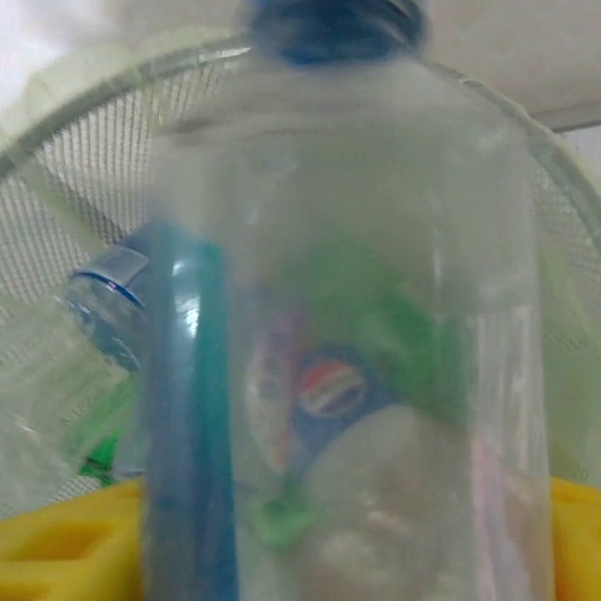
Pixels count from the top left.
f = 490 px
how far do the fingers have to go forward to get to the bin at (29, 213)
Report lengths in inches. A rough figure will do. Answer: 5
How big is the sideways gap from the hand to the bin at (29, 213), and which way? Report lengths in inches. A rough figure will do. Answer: 6 to the left
